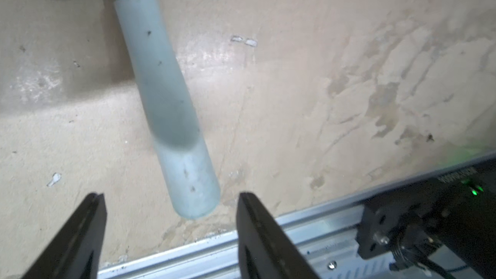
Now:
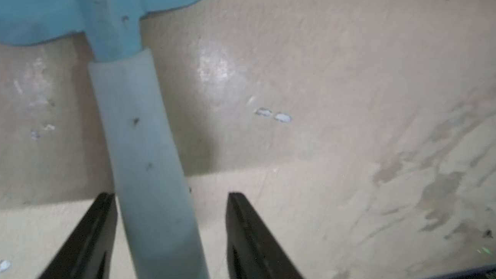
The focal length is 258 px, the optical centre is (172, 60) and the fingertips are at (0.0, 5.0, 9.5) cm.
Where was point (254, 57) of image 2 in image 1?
out of view
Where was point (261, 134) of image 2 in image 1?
[237, 57]
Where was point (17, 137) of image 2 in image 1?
[65, 67]
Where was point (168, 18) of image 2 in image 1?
out of view
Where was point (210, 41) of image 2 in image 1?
out of view
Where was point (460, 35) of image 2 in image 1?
out of view
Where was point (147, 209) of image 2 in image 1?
[160, 92]
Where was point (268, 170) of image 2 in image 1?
[246, 86]
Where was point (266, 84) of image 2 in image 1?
[235, 16]
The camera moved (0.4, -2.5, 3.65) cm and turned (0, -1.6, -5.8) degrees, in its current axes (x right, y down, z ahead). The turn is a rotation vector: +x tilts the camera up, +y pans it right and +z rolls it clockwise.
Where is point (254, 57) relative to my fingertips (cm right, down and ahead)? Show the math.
Same point in image 1: out of view, so can't triangulate
Depth by eye ≈ 8.7 cm
Right of the camera = (x - centre x) * depth / focal length = (254 - 172) * 8.7 / 258 = 2.8 cm
Down from the camera = (y - centre y) * depth / focal length = (57 - 60) * 8.7 / 258 = -0.1 cm
From the fingertips = (right, down, depth) - fingertips = (2.8, -0.1, 8.7) - (0.0, 5.0, 9.5) = (2.8, -5.1, -0.8) cm
Would closing now pinch that exact spot? no
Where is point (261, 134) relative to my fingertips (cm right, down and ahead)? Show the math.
Same point in image 1: (237, 57)
Lens distortion: small
Corrected for the turn = (237, 57) rotated by (0, 1.6, 5.8) degrees = (245, 64)
Shift in y = 64 - 134 = -70 px
Pixels from centre = 64 - 60 = 4 px
Depth = (focal length * move down - pixels from centre * move ahead) / shift = (258 * (-2.5) - 4 * 3.65) / (-70) = (-645 - 14.6) / (-70) = -659.6 / (-70) = 9.4 cm
Right of the camera ≈ 3.3 cm
Down from the camera ≈ 2.5 cm
From the fingertips = (right, down, depth) - fingertips = (3.3, 2.5, 9.4) - (0.0, 5.0, 9.5) = (3.3, -2.5, -0.1) cm
Would closing now pinch that exact spot? no
